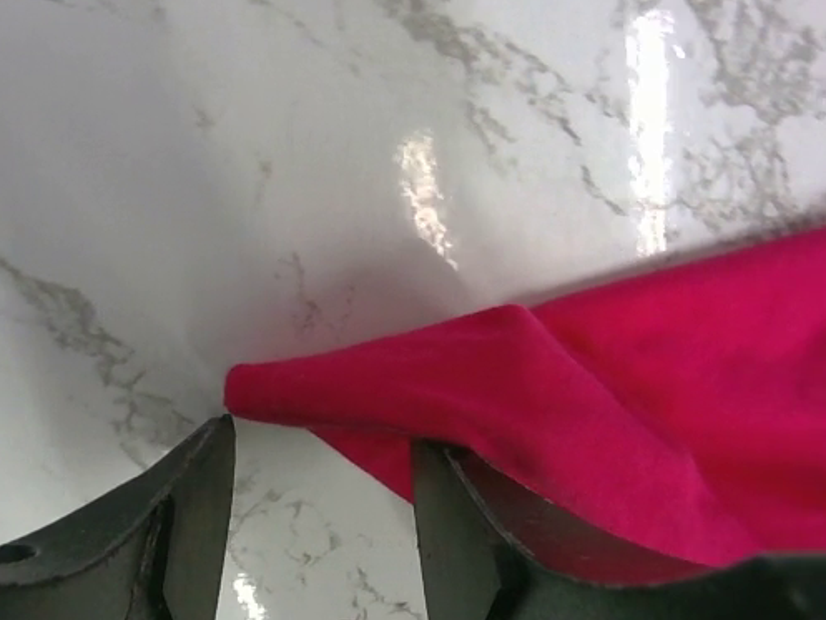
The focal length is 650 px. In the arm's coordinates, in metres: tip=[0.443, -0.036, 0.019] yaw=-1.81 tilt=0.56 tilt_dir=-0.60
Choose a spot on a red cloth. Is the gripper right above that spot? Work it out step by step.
Red cloth: pixel (670, 403)
Where the gripper would land: (319, 428)
Offset right in the picture ~ 0.092 m
Offset up in the picture ~ -0.003 m
Picture right, in the arm's axes = (cos(yaw), sin(yaw)) = (cos(-1.81), sin(-1.81)) = (-0.237, -0.972)
Picture up, in the arm's axes = (-sin(yaw), cos(yaw)) = (0.972, -0.237)
Move = offset right * picture right + offset up * picture up = 0.092 * (-0.237, -0.972) + (-0.003) * (0.972, -0.237) = (-0.025, -0.089) m
Target = tip + move = (0.443, -0.036) + (-0.025, -0.089) = (0.418, -0.125) m
Distance to move = sqrt((-0.025)**2 + (-0.089)**2) = 0.092 m
Lined up (within 0.02 m)? 0.092 >= 0.02, so no
